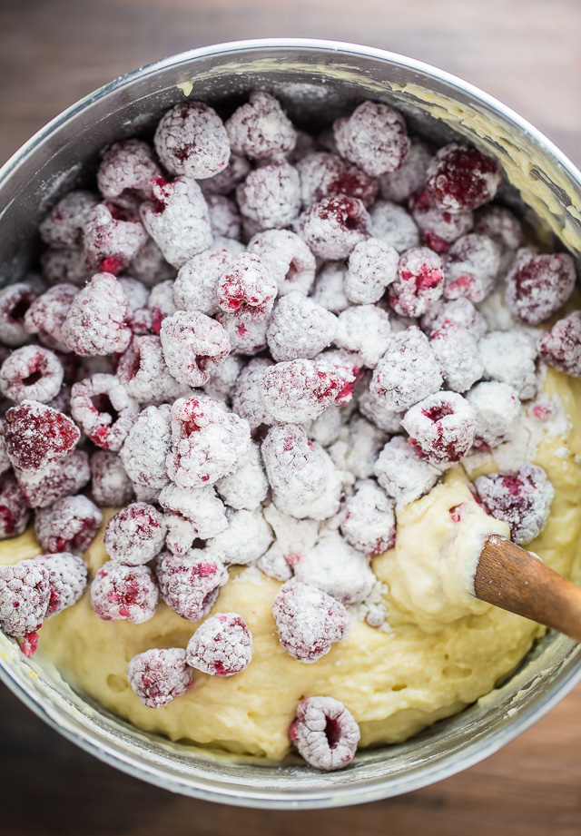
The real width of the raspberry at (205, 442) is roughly 2.0 cm.
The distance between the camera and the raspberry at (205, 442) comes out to 28.7 cm.
